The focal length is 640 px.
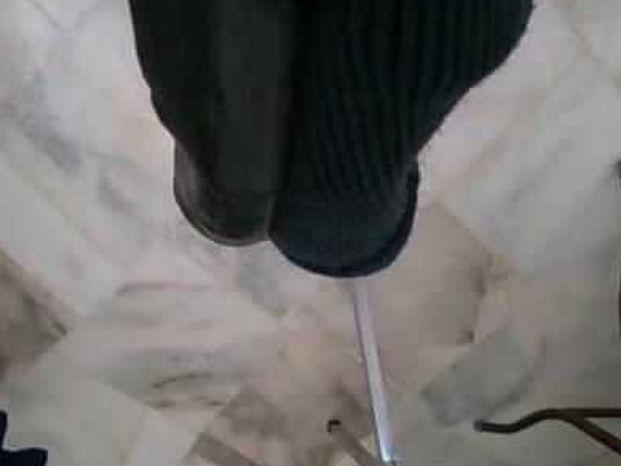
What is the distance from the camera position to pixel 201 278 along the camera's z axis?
1.003m

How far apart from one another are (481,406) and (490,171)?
21.02 inches

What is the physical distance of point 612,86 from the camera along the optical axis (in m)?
0.940

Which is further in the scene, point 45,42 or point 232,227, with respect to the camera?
point 45,42

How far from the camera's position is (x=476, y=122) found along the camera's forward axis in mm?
932

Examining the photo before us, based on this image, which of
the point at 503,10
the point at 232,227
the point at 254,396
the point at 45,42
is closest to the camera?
the point at 503,10

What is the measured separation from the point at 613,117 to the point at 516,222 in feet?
0.661

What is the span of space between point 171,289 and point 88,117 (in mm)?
306

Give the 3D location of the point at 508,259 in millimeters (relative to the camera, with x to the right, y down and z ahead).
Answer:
(323, 45, 1073)

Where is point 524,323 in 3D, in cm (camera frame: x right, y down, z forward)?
(38.1, 16.3, 116.4)

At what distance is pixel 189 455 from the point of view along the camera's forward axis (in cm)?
125.0

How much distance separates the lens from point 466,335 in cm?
115.7

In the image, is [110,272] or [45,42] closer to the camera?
[45,42]

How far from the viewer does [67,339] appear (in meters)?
1.033

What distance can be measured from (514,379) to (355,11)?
49.92 inches

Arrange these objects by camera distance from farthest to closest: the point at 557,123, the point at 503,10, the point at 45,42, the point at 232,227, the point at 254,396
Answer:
the point at 254,396, the point at 557,123, the point at 45,42, the point at 232,227, the point at 503,10

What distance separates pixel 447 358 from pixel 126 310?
1.926ft

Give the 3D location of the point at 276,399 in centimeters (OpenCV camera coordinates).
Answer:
(-6.5, 31.6, 118.9)

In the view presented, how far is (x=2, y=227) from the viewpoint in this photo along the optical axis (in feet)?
2.954

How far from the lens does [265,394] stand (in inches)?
46.28

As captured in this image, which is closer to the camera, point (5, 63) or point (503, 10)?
point (503, 10)

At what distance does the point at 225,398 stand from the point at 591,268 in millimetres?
682

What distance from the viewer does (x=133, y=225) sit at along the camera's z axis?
931mm
